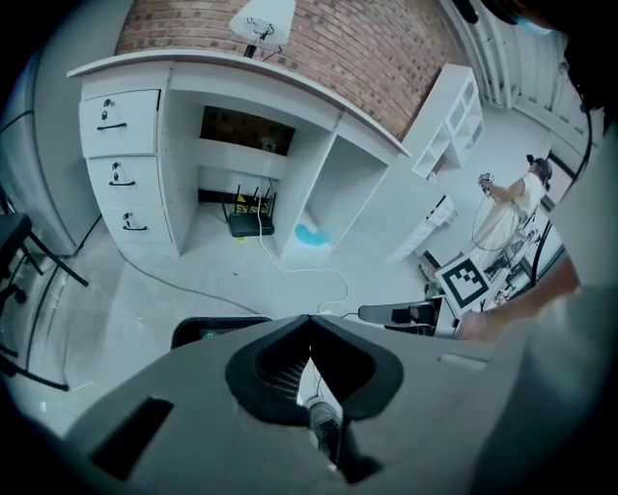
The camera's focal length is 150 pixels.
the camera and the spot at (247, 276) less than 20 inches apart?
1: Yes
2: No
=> 2: No
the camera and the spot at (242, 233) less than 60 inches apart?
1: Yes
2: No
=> 1: Yes
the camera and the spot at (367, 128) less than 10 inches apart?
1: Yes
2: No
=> 2: No
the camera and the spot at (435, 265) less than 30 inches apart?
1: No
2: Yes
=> 1: No
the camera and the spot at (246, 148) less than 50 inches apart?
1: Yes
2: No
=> 1: Yes
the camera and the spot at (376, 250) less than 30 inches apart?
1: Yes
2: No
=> 2: No
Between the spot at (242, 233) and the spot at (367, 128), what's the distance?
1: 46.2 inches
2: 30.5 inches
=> 2: 30.5 inches
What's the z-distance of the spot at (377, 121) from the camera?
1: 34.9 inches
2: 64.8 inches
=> 1: 34.9 inches
